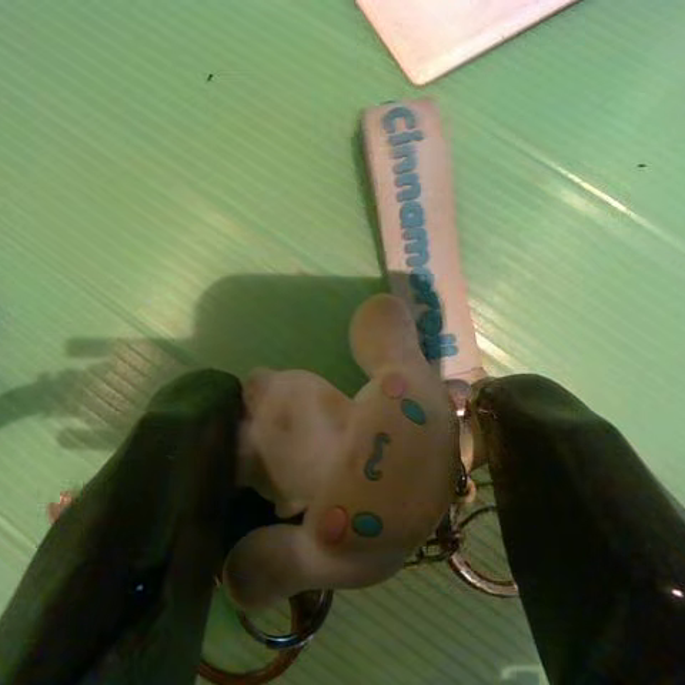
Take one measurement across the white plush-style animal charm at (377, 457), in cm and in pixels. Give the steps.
Actual size ≈ 3.4 cm
Edges: (242, 443), (460, 467)
Size in the image = sqrt((460 - 242)^2 + (467 - 443)^2) = 219 px
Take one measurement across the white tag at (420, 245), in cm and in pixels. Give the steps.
Actual size ≈ 1.4 cm
Edges: (384, 251), (457, 239)
Size in the image = sqrt((457 - 384)^2 + (251 - 239)^2) = 74 px
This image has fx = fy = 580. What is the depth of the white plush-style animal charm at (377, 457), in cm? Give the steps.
Distance = focal length * actual size / size in the image = 580 * 3.4 / 219 = 9.0 cm
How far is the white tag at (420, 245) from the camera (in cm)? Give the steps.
Distance = focal length * actual size / size in the image = 580 * 1.4 / 74 = 11.0 cm
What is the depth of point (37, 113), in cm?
13.2
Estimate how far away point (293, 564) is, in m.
0.088
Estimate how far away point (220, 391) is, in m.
0.089
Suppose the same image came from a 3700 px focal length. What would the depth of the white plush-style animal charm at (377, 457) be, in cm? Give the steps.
Distance = focal length * actual size / size in the image = 3700 * 3.4 / 219 = 57.4 cm
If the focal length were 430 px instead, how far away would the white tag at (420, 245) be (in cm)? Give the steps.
Distance = focal length * actual size / size in the image = 430 * 1.4 / 74 = 8.1 cm
